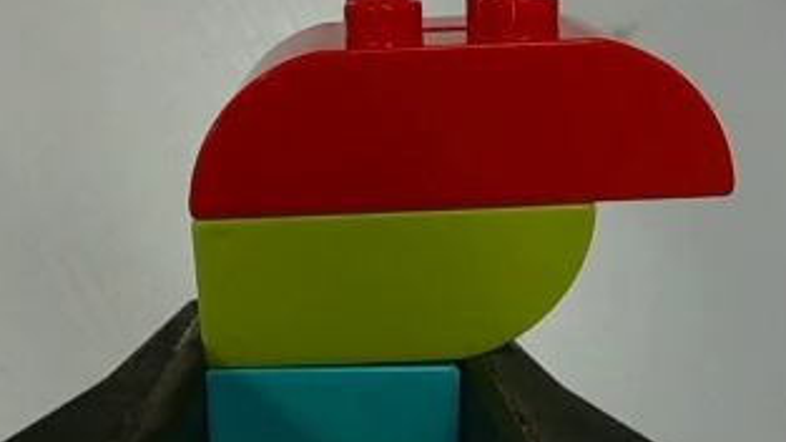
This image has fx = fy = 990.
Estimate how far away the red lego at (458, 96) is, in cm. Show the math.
Actual size ≈ 5.3 cm
Endpoints: (224, 109), (690, 85)
Size in the image = sqrt((690 - 224)^2 + (109 - 85)^2) = 467 px
Depth = focal length * actual size / size in the image = 990 * 5.3 / 467 = 11.2 cm
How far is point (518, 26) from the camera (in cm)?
11.6
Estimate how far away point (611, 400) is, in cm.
34.7
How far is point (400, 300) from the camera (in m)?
0.118
